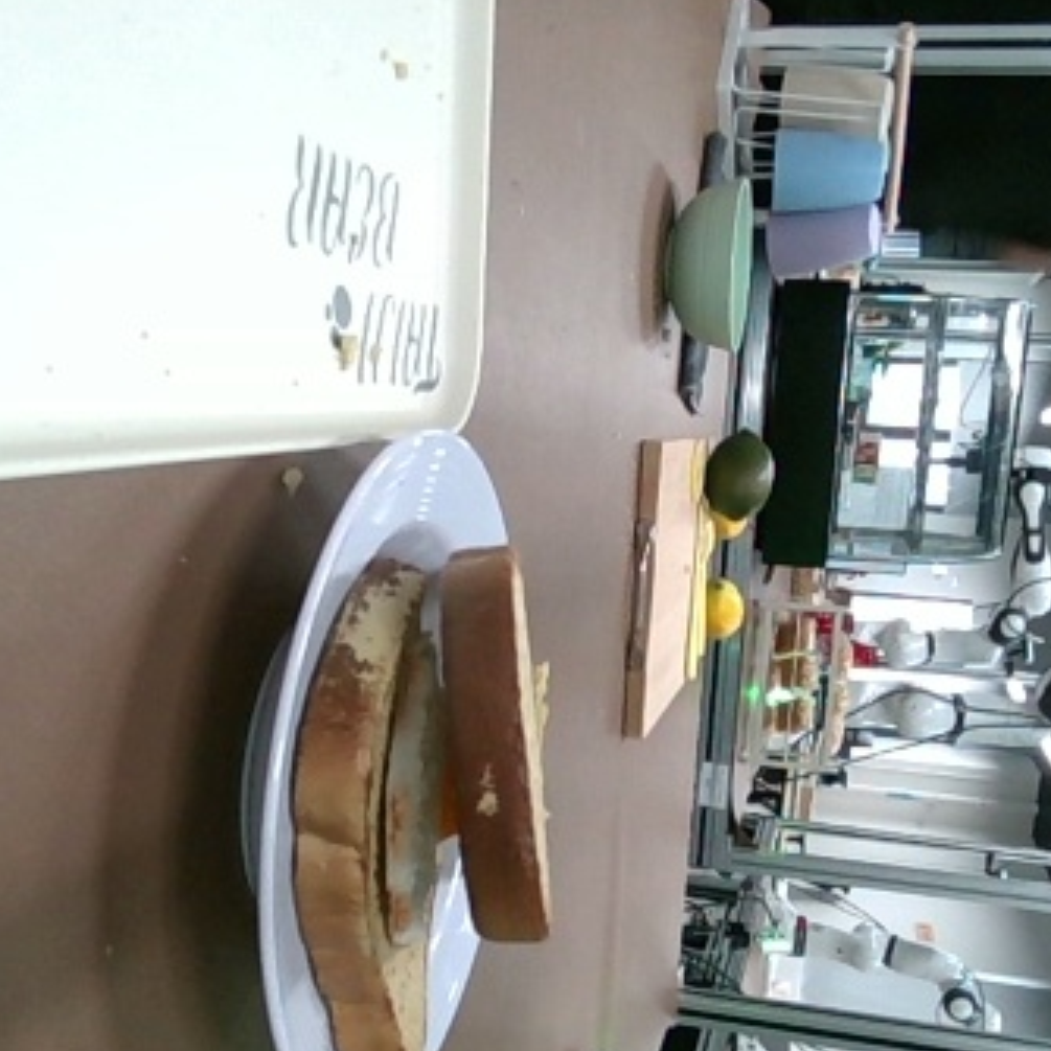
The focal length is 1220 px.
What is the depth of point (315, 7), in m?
0.334
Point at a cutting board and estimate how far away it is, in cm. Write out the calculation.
Position in the image: (672, 534)
Endpoints: (661, 715), (679, 440)
Size in the image = √((679 - 661)² + (715 - 440)²) = 276 px
Real size ≈ 24.1 cm
Depth = focal length · real size / size in the image = 1220 · 24.1 / 276 = 106.5 cm
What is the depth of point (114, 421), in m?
0.264
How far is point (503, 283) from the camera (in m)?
0.543
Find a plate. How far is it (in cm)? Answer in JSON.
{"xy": [421, 506], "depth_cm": 37.9}
